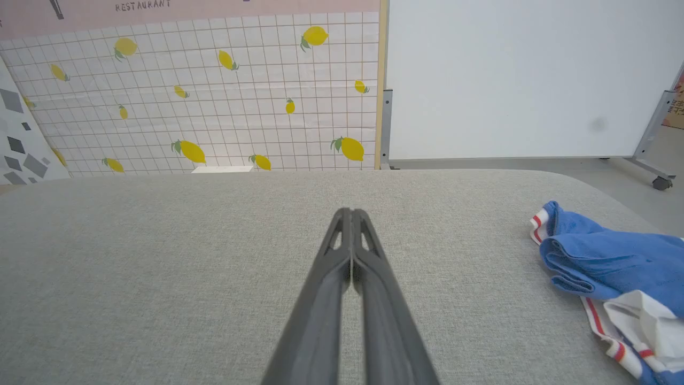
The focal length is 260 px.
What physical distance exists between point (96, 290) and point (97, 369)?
84 mm

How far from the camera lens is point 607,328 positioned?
7.68 inches

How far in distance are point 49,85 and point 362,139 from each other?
1039mm

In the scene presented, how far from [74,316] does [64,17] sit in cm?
97.2

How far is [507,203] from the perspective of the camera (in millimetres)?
346

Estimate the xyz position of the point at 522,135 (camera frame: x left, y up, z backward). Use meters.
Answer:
(-0.713, 0.219, -1.019)

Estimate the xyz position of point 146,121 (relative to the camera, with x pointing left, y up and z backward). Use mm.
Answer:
(650, 233, -868)

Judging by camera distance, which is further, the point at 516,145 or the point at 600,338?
the point at 516,145

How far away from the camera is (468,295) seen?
0.223 metres

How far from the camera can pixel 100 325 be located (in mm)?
201

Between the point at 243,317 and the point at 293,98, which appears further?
the point at 293,98

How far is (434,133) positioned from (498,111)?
24.2 centimetres

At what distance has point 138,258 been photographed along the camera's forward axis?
265 millimetres

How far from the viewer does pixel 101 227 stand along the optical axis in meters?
0.311

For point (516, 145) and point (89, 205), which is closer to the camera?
point (89, 205)

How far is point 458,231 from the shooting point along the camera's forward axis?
0.295 meters

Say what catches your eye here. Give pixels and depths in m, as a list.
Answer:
- garment [604, 262]: 0.213 m
- wheeled white partition [507, 80]: 0.918 m

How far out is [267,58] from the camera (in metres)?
0.755
